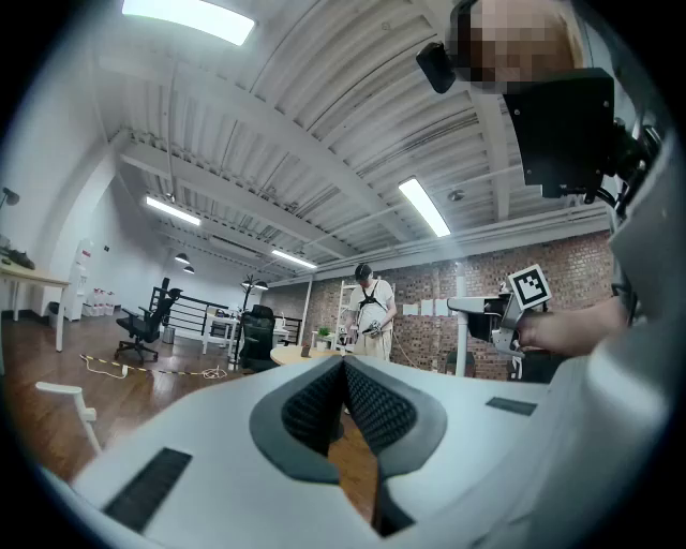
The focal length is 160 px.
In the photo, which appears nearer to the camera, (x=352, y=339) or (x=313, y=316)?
(x=352, y=339)

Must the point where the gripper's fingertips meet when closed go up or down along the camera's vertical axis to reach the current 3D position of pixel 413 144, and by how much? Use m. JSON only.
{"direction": "up", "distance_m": 1.875}

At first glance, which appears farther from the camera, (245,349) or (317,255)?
(317,255)

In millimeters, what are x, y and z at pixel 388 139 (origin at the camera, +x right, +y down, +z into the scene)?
(629, -1850, 1851)

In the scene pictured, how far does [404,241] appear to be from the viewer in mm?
3745

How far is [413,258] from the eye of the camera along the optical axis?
4076 millimetres

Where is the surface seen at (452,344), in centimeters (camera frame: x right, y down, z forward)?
(226.1, 150.0, 282.1)

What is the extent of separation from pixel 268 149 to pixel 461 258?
436.2cm

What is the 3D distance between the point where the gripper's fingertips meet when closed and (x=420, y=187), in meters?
2.115

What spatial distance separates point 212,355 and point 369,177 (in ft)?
16.972

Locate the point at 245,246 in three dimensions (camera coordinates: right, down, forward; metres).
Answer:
(-3.453, -0.933, 5.221)

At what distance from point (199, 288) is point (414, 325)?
8.066 metres

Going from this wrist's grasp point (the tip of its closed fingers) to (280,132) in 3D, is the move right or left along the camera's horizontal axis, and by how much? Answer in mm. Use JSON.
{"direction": "left", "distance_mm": 779}

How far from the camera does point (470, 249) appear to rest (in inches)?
122.41

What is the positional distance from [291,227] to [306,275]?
399.1 centimetres

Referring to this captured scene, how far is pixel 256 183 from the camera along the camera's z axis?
282.5 cm

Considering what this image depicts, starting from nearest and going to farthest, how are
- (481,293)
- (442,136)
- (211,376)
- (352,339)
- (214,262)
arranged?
1. (442,136)
2. (211,376)
3. (481,293)
4. (352,339)
5. (214,262)

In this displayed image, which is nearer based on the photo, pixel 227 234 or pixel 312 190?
pixel 312 190

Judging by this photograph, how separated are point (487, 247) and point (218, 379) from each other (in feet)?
19.231

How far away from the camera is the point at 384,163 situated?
2.232 m

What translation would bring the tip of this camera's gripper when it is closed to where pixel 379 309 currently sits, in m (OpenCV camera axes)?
(0.491, 0.453, 2.044)

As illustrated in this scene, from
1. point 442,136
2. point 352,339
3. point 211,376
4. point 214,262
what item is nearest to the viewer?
point 442,136

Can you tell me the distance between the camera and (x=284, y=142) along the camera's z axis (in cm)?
164.9

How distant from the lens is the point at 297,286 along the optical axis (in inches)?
302.03

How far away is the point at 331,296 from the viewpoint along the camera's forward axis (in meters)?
5.958

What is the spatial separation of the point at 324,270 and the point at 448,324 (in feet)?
16.220

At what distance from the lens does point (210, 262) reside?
5.952 m
